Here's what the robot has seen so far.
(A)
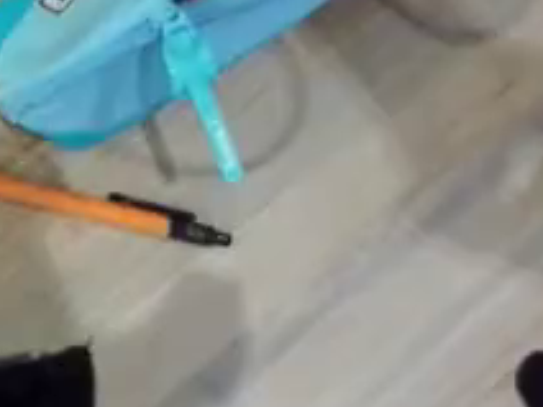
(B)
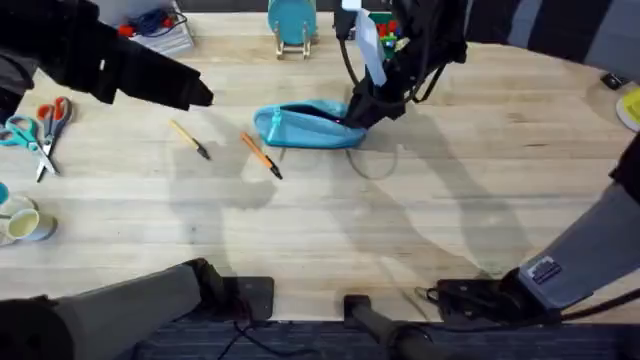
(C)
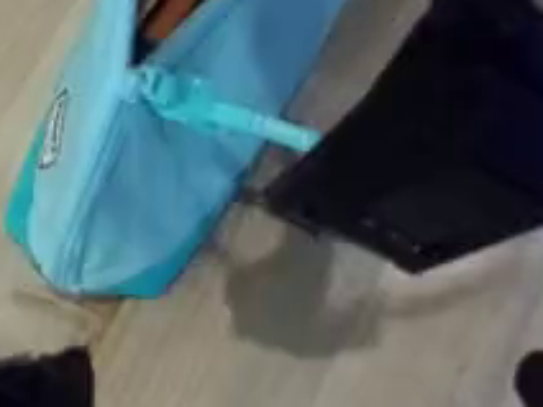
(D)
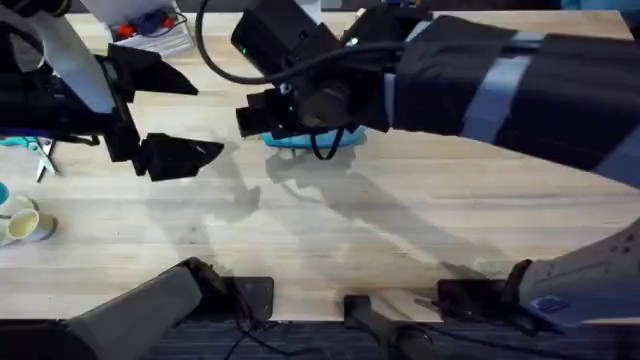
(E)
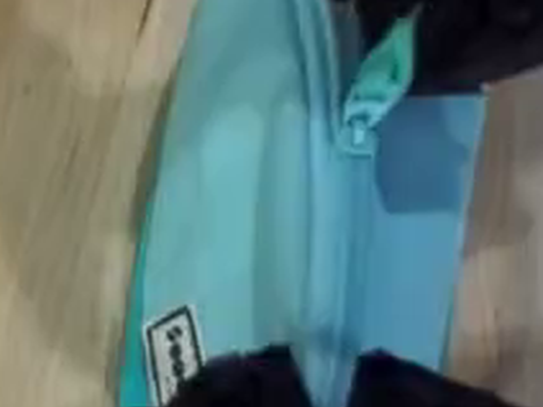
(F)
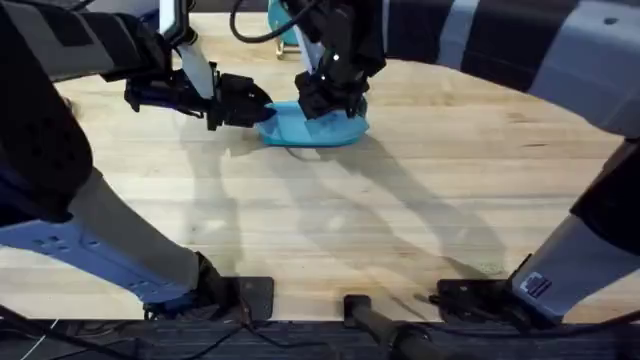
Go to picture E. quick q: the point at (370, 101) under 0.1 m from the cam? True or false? false
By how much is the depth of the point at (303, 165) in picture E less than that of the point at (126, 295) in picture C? 0.170 m
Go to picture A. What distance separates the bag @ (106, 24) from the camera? approx. 0.365 m
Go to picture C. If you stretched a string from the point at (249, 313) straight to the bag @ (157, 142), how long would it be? approx. 0.096 m
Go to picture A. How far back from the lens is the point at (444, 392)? approx. 0.519 m
